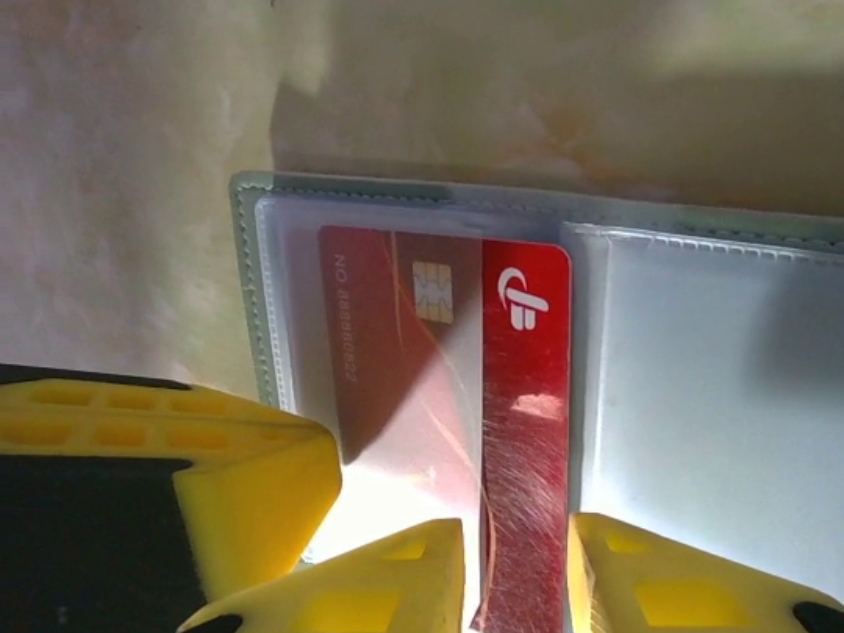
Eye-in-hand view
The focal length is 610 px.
Hit the grey-blue card holder at pixel (782, 399) sideways toward the farthest side edge of the frame. Which way is that, right or left?
Answer: Left
Which side edge of the image, left or right, would the grey-blue card holder at pixel (782, 399) reach if pushed sideways along the longest route out?
Answer: Left
